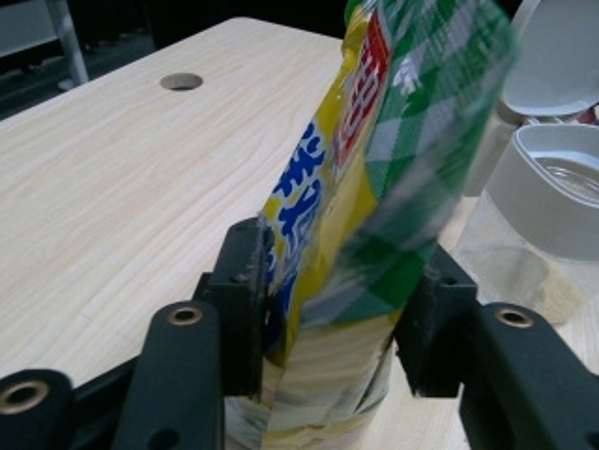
camera range to the point at (588, 270) = 219 millimeters
estimated 3D distance, the point at (116, 171) to the point at (588, 270) = 343 millimeters
farther target (the point at (214, 188), the point at (75, 374)) = the point at (214, 188)
extra camera distance the point at (116, 171) compared to the point at (324, 405) = 251 millimeters
the point at (40, 319) depth value = 237 millimeters
dist the point at (313, 400) to the point at (75, 374) = 181 millimeters
the point at (313, 400) depth from viewpoint = 92 millimeters
